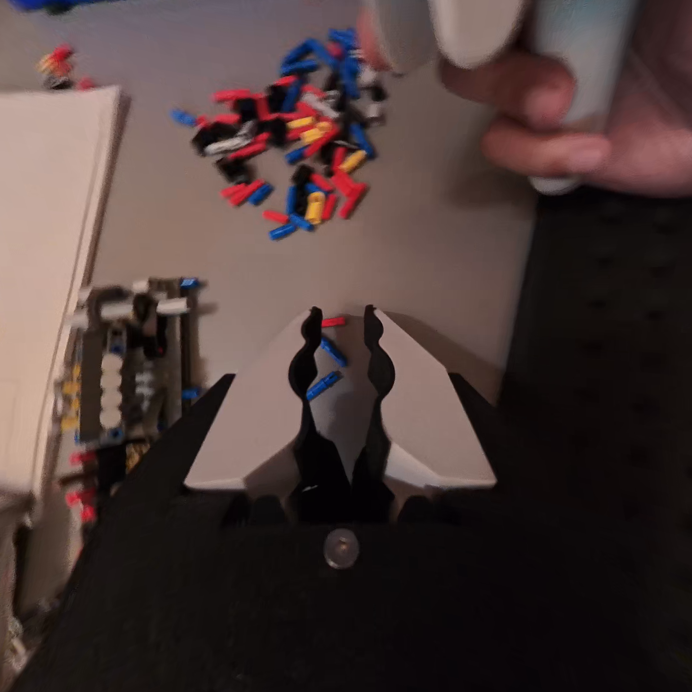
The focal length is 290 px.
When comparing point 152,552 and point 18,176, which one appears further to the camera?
point 18,176

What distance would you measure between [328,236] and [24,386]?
0.204 metres

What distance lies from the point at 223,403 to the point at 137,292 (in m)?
0.116

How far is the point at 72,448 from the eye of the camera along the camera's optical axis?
171 millimetres

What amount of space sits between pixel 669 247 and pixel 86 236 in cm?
32.1

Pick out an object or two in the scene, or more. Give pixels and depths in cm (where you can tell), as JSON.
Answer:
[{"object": "grey partial chassis", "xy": [127, 359]}, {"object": "open instruction booklet", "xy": [48, 239], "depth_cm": 18.8}, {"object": "tabletop", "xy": [412, 243], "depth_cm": 16.9}]

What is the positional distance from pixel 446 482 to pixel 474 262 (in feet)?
0.446

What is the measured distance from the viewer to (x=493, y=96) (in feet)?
0.356

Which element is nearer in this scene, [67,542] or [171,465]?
[171,465]

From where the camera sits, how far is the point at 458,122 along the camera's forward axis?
0.577 feet

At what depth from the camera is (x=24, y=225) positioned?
191 mm

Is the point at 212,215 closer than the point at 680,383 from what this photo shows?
No

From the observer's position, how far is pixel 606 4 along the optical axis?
0.086 m

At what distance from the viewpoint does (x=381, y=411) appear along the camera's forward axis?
81mm

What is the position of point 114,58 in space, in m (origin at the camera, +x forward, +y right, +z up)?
(0.206, -0.164, 0.204)

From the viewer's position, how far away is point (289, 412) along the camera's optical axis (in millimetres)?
81

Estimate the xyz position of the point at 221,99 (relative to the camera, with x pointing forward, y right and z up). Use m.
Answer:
(0.190, -0.082, 0.161)

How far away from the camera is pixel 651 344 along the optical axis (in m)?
0.130
